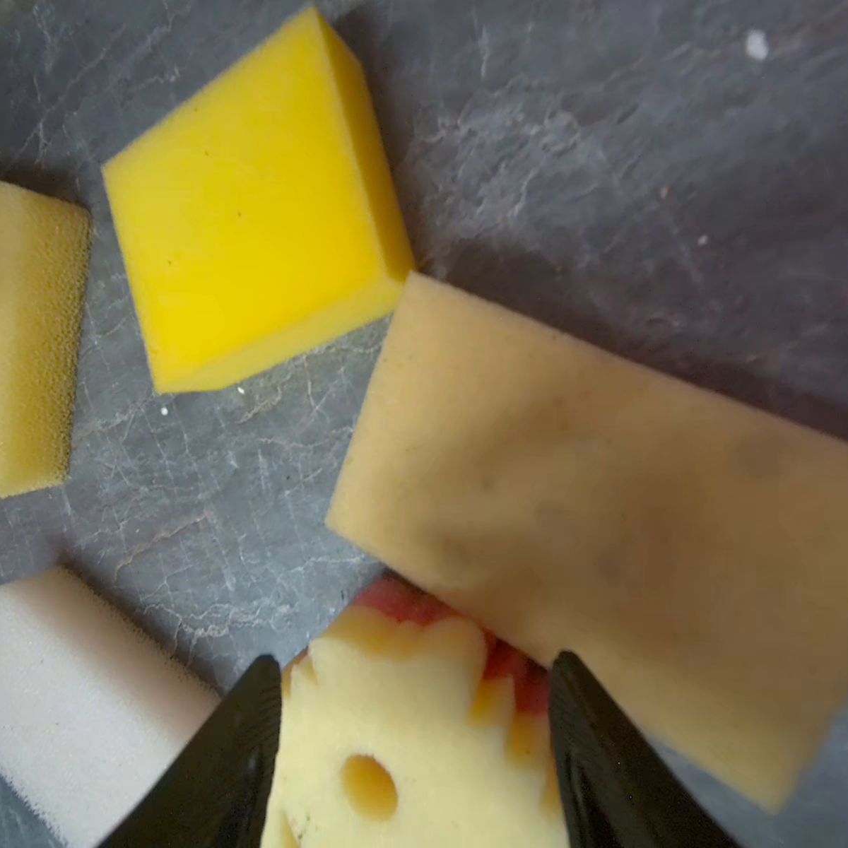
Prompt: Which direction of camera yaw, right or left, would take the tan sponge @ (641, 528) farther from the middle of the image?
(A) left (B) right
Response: A

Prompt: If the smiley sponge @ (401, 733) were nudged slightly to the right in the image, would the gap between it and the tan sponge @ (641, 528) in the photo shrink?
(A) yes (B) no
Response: A

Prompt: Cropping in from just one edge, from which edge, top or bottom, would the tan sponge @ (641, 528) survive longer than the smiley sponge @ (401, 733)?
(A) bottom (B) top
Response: A

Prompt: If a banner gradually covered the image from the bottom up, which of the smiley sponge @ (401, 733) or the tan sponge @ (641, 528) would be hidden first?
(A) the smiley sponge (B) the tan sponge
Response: A

